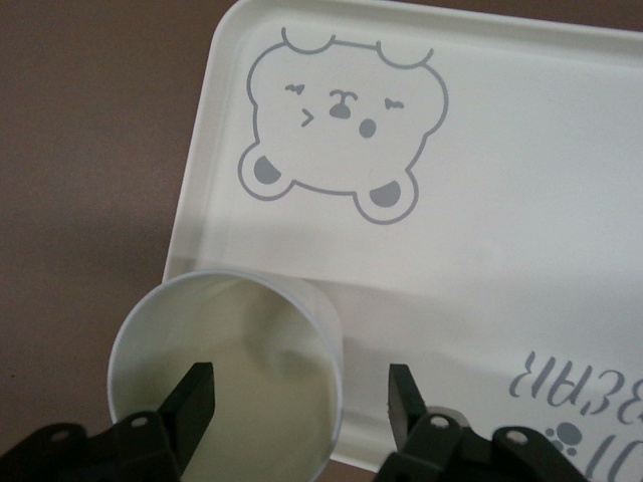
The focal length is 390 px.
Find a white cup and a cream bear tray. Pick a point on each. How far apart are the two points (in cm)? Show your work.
White cup: at (266, 328), depth ≈ 20.3 cm
Cream bear tray: at (434, 165), depth ≈ 19.1 cm
Gap across the image ≈ 11.8 cm
Depth gap = 20.3 − 19.1 = 1.2 cm
Total distance = √(gap across the image² + depth gap²) = √(11.8² + 1.2²) = 11.9 cm
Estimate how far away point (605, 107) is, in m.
0.180
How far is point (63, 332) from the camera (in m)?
0.223
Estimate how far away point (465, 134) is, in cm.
18.9
